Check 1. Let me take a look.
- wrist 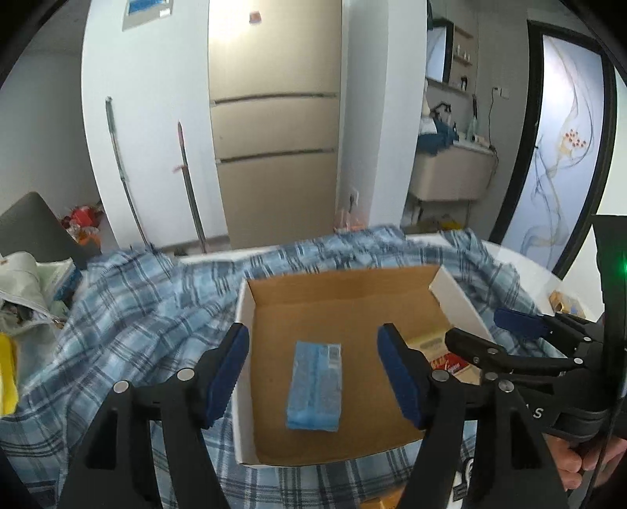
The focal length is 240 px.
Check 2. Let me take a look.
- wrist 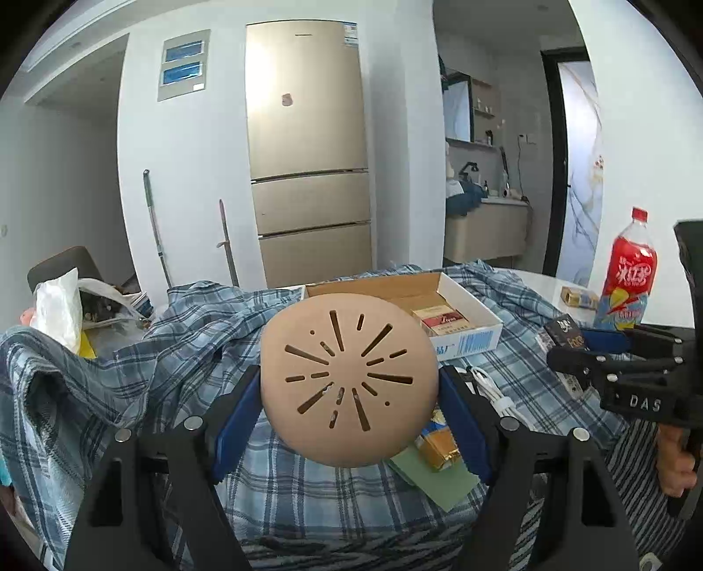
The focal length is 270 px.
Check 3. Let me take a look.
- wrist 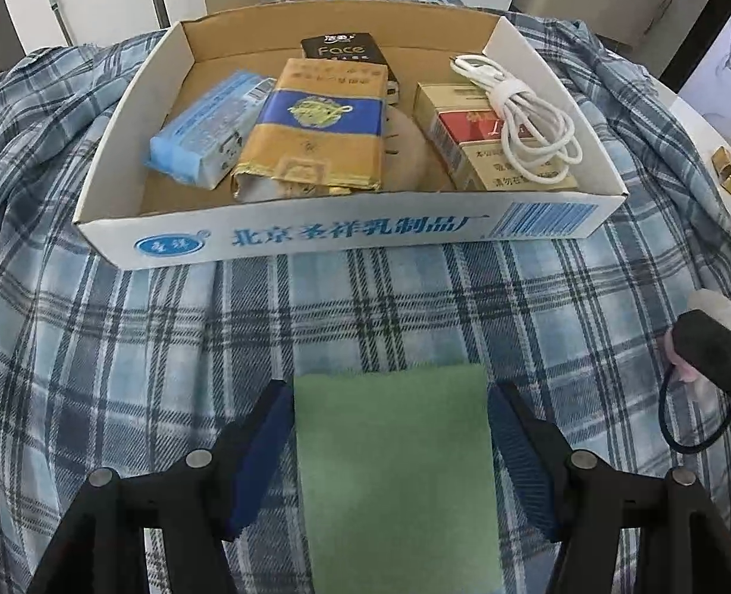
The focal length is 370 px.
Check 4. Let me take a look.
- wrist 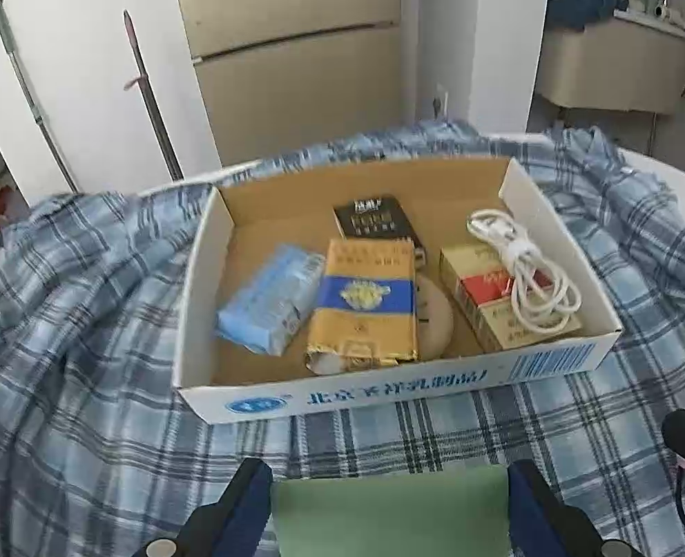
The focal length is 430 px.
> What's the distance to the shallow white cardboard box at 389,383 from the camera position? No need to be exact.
20 centimeters or so.
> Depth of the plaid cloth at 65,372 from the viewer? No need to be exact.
I'd say 25 centimeters.
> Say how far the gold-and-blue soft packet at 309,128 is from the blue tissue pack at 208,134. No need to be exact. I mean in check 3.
It comes to 6 centimeters.
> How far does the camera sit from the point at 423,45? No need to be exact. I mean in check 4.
Roughly 144 centimeters.
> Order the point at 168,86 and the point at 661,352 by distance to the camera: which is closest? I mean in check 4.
That would be the point at 661,352.
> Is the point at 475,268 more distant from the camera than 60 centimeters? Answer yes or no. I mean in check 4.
No.
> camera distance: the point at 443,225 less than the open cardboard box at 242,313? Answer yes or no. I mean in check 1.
No.
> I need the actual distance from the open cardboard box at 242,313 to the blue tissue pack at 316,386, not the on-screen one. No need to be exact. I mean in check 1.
approx 9 centimeters
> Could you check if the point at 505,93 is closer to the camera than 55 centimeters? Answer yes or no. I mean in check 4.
No.
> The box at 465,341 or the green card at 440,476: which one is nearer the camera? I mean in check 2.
The closer one is the green card.
